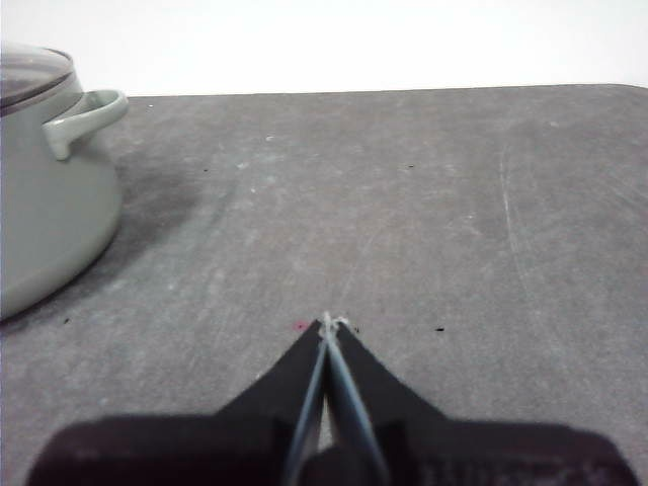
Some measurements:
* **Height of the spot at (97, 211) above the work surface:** 0.048 m
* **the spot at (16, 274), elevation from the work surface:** 0.043 m
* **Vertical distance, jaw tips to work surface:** 0.112 m
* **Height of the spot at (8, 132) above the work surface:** 0.121 m
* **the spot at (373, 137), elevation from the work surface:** 0.000 m
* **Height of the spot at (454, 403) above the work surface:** 0.000 m
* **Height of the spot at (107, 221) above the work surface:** 0.036 m
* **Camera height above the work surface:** 0.209 m
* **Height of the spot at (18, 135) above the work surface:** 0.118 m
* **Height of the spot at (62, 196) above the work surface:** 0.073 m
